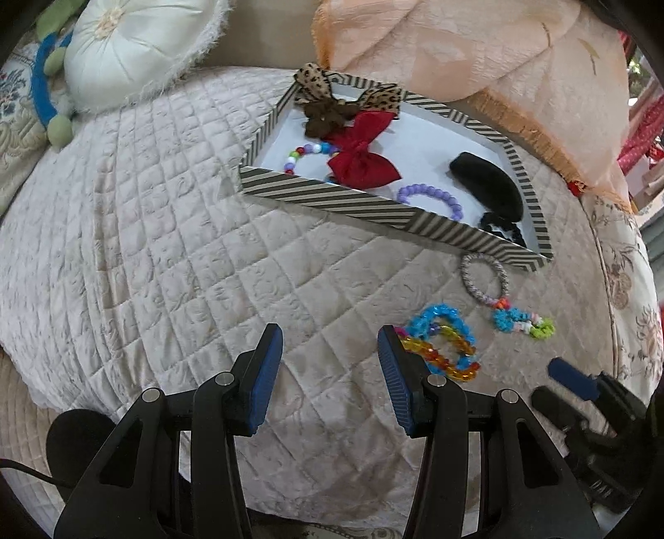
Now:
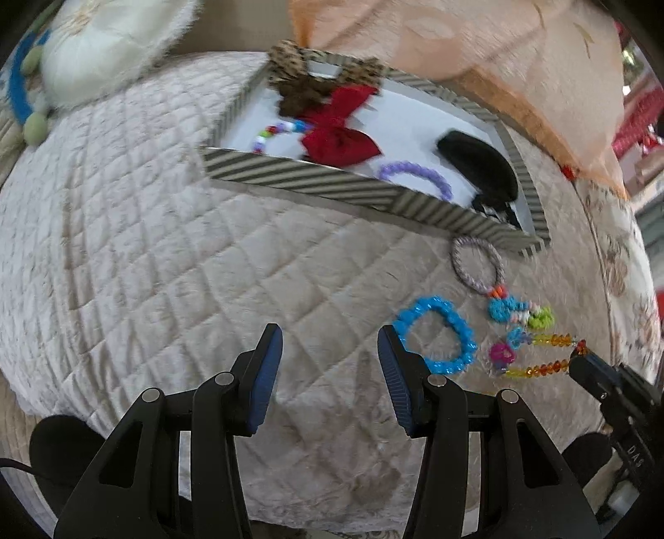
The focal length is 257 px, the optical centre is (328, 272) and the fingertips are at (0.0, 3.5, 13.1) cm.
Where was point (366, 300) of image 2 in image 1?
[385, 308]
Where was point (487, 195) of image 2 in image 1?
[495, 214]
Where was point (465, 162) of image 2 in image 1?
[474, 183]
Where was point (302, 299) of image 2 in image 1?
[330, 306]
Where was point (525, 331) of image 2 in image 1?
[527, 339]
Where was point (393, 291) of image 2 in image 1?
[409, 301]
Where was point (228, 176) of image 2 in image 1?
[262, 193]
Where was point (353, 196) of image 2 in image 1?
[374, 215]
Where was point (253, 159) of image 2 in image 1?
[286, 179]
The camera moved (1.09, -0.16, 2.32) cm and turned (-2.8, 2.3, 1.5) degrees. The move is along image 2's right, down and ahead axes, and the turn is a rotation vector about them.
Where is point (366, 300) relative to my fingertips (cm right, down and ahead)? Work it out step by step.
In image 1: (385, 308)
Lens distortion: small
Without the rotation = (385, 308) rotated by (2.8, -2.3, -1.5) degrees = (375, 294)
Parallax in x = 375 − 366 = 9 px, too small to triangulate
Estimated depth ≈ 16.9 cm
Right of the camera = (x − centre x) × depth ÷ focal length = (366 − 328) × 16.9 ÷ 257 = 2.5 cm
Down from the camera = (y − centre y) × depth ÷ focal length = (300 − 272) × 16.9 ÷ 257 = 1.8 cm
Offset = (right, down, depth) − fingertips = (2.5, 1.8, 16.9) − (0.0, 3.5, 13.1) = (2.5, -1.7, 3.8) cm
Between the fingers? no
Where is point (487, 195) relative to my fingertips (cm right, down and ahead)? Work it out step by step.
In image 1: (495, 214)
Lens distortion: too large to triangulate
Estimated depth ≈ 22.4 cm
Right of the camera ≈ 16.7 cm
Down from the camera ≈ -8.0 cm
Offset = (right, down, depth) − fingertips = (16.7, -8.0, 22.4) − (0.0, 3.5, 13.1) = (16.7, -11.5, 9.3) cm
Between the fingers? no
